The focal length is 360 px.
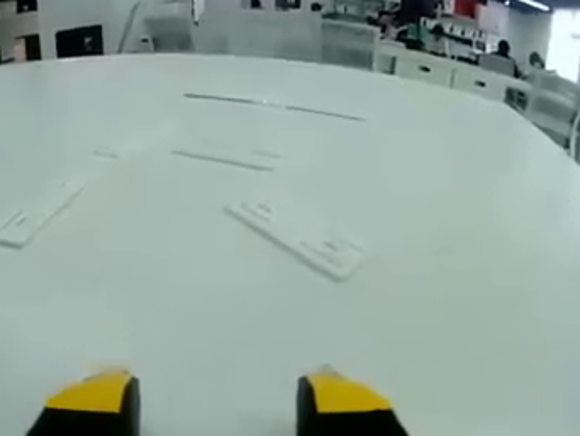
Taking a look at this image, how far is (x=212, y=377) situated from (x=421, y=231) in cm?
18.9

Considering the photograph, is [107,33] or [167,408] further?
[107,33]

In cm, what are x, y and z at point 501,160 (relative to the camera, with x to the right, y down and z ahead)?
(31.0, -7.7, 45.1)

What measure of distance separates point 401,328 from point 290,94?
52.8 centimetres

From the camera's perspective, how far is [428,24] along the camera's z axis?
5011 millimetres

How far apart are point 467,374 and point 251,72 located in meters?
0.805

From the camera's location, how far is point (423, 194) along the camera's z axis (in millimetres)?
320

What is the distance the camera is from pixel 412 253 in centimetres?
23.8

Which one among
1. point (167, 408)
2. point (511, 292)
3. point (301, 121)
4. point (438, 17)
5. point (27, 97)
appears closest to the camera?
point (167, 408)

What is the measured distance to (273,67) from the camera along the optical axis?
0.928 m

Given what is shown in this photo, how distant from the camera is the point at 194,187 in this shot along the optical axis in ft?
0.937

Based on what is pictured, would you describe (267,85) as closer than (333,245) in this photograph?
No

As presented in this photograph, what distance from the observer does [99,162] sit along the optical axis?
31.4cm

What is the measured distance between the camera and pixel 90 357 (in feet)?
0.449

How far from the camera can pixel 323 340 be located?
0.553ft

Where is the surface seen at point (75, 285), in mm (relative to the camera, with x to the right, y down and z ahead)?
(-118, 40, 173)

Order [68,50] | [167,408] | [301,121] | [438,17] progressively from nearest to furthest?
[167,408] → [301,121] → [68,50] → [438,17]

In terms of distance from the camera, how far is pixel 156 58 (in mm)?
1034

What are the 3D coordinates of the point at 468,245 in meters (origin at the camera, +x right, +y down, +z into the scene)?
(0.140, 0.021, 0.255)

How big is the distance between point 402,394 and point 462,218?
7.57 inches

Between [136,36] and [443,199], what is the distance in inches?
111.38

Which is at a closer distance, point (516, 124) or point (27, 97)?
point (27, 97)
